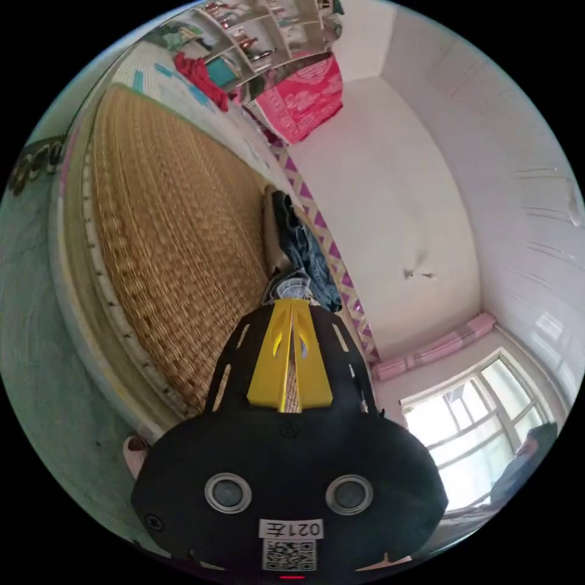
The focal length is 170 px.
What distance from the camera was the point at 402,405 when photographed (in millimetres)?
2090

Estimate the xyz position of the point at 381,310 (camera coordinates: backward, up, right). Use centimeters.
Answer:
(-257.5, -21.1, 139.9)

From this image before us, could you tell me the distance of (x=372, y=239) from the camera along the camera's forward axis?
2.193 metres

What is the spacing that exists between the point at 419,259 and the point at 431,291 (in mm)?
610

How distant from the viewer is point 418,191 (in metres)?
1.758

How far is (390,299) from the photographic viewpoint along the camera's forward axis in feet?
8.148

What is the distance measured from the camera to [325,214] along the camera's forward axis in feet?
7.142

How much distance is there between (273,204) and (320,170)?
7.014 ft

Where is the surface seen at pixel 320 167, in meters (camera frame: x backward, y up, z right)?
(-1.930, 1.761, 0.347)

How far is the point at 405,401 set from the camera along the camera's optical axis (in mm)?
2093

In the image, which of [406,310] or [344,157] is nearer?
[344,157]

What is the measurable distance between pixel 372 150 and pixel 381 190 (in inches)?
22.99

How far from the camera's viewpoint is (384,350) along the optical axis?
282.8 centimetres

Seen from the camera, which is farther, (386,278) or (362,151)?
(386,278)

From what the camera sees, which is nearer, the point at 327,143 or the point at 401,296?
the point at 327,143

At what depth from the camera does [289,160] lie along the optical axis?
1.932m

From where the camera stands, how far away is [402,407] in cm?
205.9

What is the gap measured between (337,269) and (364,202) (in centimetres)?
101.2

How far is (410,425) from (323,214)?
3.374 meters

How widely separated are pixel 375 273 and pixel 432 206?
4.450 feet

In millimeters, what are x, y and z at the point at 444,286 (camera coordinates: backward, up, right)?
(-2194, 185, 2459)
